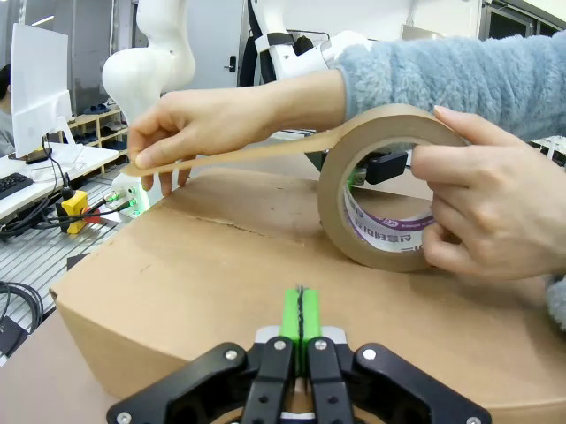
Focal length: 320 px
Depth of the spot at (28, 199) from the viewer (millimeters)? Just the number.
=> 639
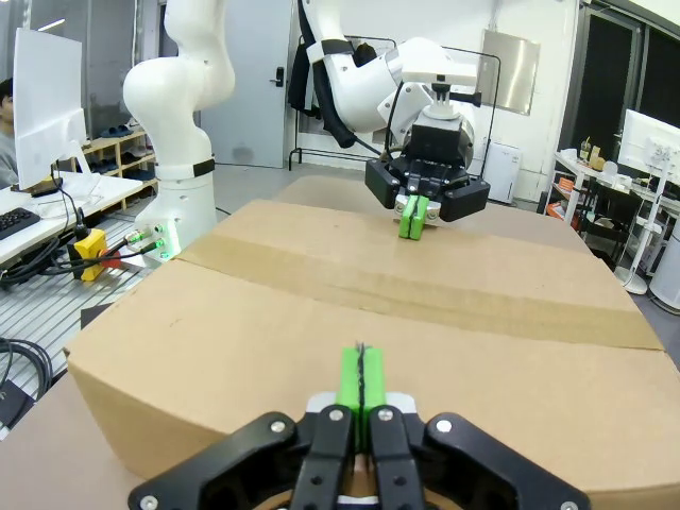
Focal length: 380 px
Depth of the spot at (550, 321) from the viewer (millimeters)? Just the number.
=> 217
